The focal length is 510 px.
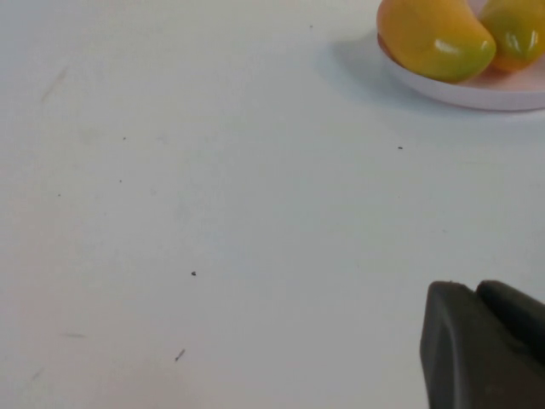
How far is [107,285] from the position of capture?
0.25 metres

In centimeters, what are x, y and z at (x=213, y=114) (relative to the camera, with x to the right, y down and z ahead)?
(-3.8, -6.6, 35.2)

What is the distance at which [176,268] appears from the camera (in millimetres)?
252

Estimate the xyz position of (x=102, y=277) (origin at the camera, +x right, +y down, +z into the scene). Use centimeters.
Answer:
(-8.2, 3.2, 25.3)

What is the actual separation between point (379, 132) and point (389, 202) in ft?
0.21

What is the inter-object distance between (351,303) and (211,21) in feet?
1.08

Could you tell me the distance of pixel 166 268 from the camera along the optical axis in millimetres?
253

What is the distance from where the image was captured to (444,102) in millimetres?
339

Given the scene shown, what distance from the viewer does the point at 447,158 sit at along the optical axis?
0.29m

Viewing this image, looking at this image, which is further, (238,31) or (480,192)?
(238,31)

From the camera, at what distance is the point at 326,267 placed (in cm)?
24.3

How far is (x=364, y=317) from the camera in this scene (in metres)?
0.22

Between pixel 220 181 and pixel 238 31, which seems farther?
pixel 238 31

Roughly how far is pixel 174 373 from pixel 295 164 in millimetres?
142

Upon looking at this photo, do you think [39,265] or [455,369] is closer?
[455,369]

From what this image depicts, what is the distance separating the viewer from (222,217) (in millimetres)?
276

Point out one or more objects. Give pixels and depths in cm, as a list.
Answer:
- pink plate [485,93]: 32.4 cm

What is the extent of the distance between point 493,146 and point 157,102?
224mm
